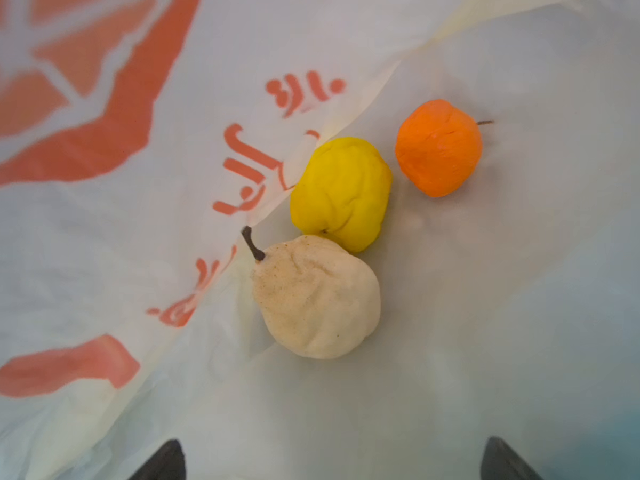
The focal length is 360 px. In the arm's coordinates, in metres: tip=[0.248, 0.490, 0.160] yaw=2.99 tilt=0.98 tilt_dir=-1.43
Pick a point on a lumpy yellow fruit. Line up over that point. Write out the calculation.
Lumpy yellow fruit: at (343, 190)
Where the gripper would land: (421, 446)
Error right in the picture ≈ -0.022 m
Error up in the picture ≈ 0.132 m
Picture right, in the arm's axes = (cos(yaw), sin(yaw)) = (cos(2.99), sin(2.99)) = (-0.989, 0.151)
Picture up, in the arm's axes = (-sin(yaw), cos(yaw)) = (-0.151, -0.989)
Move = error right · picture right + error up · picture up = -0.022 · (-0.989, 0.151) + 0.132 · (-0.151, -0.989) = (0.002, -0.134) m
Goal = tip + move = (0.248, 0.490) + (0.002, -0.134) = (0.250, 0.356) m
Distance to move = √(0.002² + (-0.134)²) = 0.134 m
Lined up before the move (within 0.02 m)? 0.134 ≥ 0.02, so no
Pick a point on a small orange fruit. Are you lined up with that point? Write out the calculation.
Small orange fruit: at (439, 145)
Where the gripper would land: (421, 446)
Error right in the picture ≈ 0.037 m
Error up in the picture ≈ 0.148 m
Picture right, in the arm's axes = (cos(yaw), sin(yaw)) = (cos(2.99), sin(2.99)) = (-0.989, 0.151)
Picture up, in the arm's axes = (-sin(yaw), cos(yaw)) = (-0.151, -0.989)
Move = error right · picture right + error up · picture up = 0.037 · (-0.989, 0.151) + 0.148 · (-0.151, -0.989) = (-0.059, -0.141) m
Goal = tip + move = (0.248, 0.490) + (-0.059, -0.141) = (0.189, 0.349) m
Distance to move = √((-0.059)² + (-0.141)²) = 0.153 m
Lined up (within 0.02 m)? 0.153 ≥ 0.02, so no
